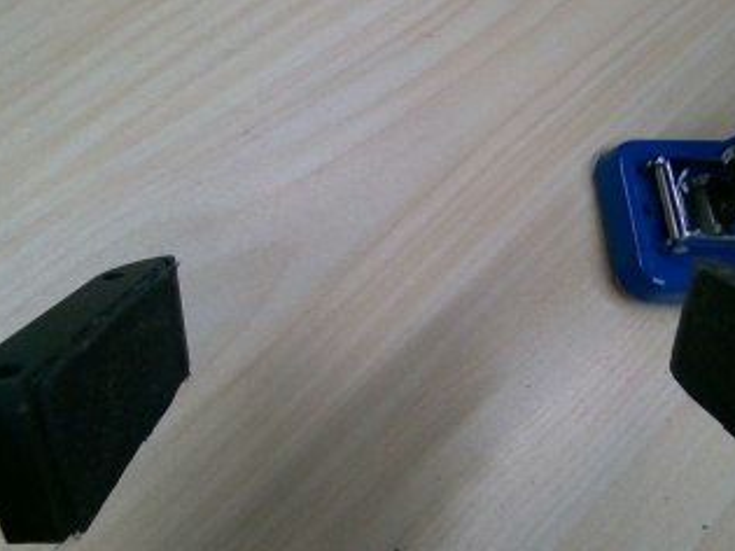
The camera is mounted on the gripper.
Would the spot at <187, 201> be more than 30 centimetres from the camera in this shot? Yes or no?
No
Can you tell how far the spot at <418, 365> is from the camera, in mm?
133 millimetres
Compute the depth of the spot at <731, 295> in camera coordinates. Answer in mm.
75 millimetres
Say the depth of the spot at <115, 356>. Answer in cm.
7.1 centimetres
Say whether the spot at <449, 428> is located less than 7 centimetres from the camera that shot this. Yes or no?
No
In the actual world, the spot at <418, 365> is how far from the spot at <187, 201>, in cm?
7.5 centimetres
